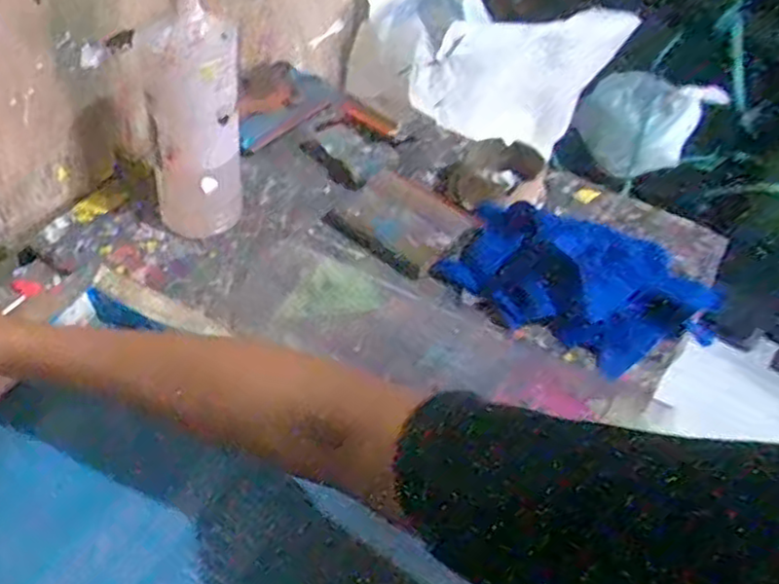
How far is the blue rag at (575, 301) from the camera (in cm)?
67.7
